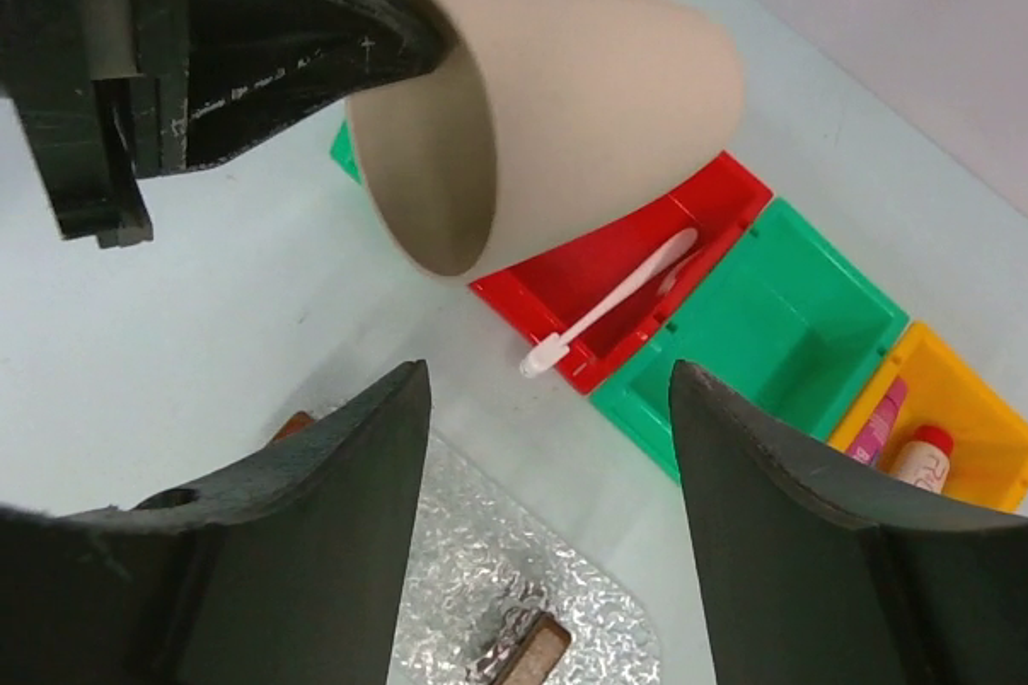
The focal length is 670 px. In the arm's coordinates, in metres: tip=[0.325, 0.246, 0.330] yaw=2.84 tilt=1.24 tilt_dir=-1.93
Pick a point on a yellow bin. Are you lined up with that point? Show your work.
Yellow bin: pixel (998, 457)
Where the gripper would land if lowered vertically: (476, 483)
Offset right in the picture ≈ 0.345 m
Offset up in the picture ≈ 0.013 m
Picture right, in the arm's axes = (cos(yaw), sin(yaw)) = (cos(2.84), sin(2.84)) = (-0.955, 0.297)
Picture up, in the arm's axes = (-sin(yaw), cos(yaw)) = (-0.297, -0.955)
Move = offset right × picture right + offset up × picture up = 0.345 × (-0.955, 0.297) + 0.013 × (-0.297, -0.955) = (-0.333, 0.090) m
Target = tip + move = (0.325, 0.246) + (-0.333, 0.090) = (-0.008, 0.336) m
Distance to move = √((-0.333)² + 0.090²) = 0.345 m
Lined up (within 0.02 m)? 0.345 ≥ 0.02, so no
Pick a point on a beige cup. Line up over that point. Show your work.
Beige cup: pixel (577, 99)
Where the gripper would land if lowered vertically: (476, 483)
Offset right in the picture ≈ 0.005 m
Offset up in the picture ≈ 0.064 m
Picture right, in the arm's axes = (cos(yaw), sin(yaw)) = (cos(2.84), sin(2.84)) = (-0.955, 0.297)
Picture up, in the arm's axes = (-sin(yaw), cos(yaw)) = (-0.297, -0.955)
Move = offset right × picture right + offset up × picture up = 0.005 × (-0.955, 0.297) + 0.064 × (-0.297, -0.955) = (-0.024, -0.060) m
Target = tip + move = (0.325, 0.246) + (-0.024, -0.060) = (0.301, 0.186) m
Distance to move = √((-0.024)² + (-0.060)²) = 0.065 m
Already lined up (within 0.02 m)? 0.065 ≥ 0.02, so no
